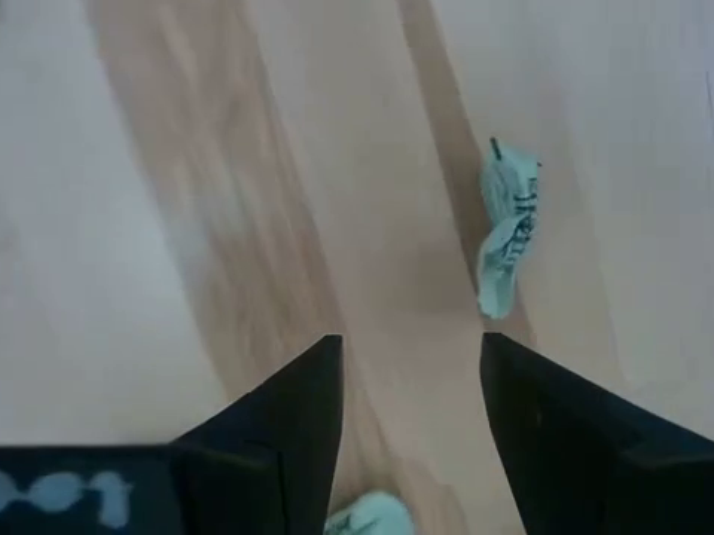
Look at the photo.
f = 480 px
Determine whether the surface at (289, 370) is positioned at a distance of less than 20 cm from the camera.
Yes
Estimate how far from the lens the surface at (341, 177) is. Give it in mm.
Looks like 152 mm.
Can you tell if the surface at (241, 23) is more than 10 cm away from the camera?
Yes
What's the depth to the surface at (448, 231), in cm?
That's 15.5 cm.
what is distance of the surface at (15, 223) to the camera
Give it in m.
0.152 m, roughly.
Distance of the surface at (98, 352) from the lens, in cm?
Close to 15.8 cm.
